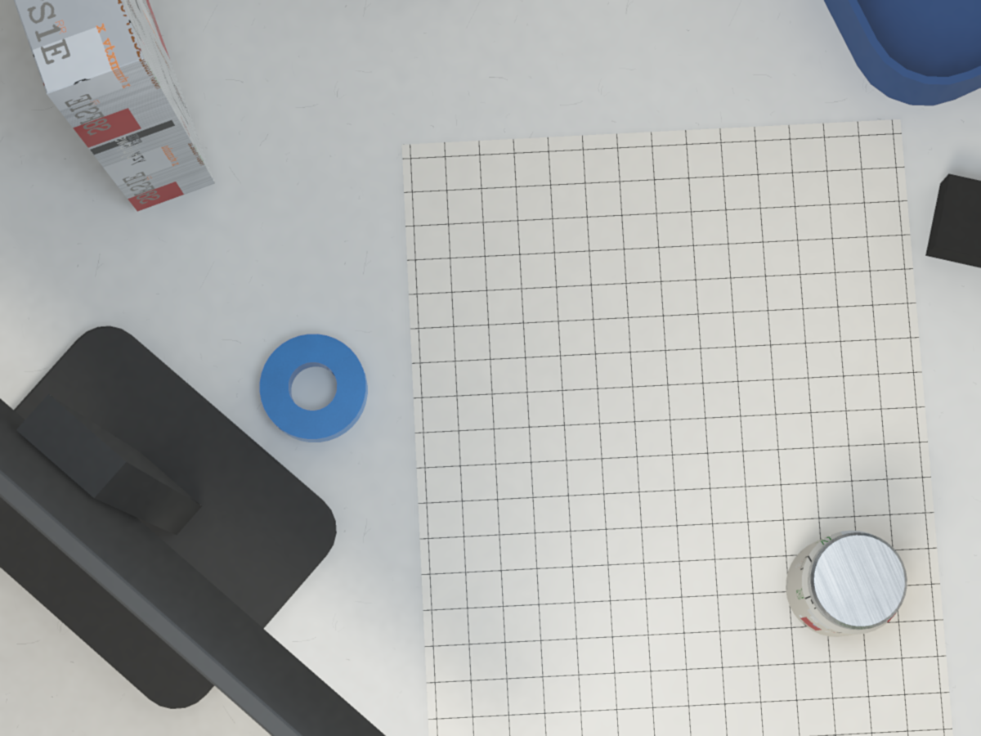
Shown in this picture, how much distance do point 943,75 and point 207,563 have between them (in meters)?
0.59

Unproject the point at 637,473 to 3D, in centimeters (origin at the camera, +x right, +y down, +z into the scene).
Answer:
(9.7, 6.9, 132.0)

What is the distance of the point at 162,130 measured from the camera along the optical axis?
120.6 centimetres

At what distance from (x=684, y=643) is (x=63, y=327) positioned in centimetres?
46.2

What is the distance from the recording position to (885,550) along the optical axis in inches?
47.86

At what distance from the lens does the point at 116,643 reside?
129.6 centimetres

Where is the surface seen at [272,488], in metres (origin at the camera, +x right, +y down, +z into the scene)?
(-0.143, 0.079, 1.311)

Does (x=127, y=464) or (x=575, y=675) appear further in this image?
(x=575, y=675)

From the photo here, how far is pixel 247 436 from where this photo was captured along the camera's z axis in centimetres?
131.7

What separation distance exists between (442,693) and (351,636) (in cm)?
7.0

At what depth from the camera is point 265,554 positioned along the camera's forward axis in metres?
1.30

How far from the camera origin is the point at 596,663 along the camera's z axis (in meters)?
1.30

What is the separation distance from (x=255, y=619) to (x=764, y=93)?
1.611 ft

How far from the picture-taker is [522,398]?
1.33 metres

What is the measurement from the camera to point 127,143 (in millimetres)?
1206

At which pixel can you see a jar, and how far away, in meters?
[846, 584], 1.213 meters
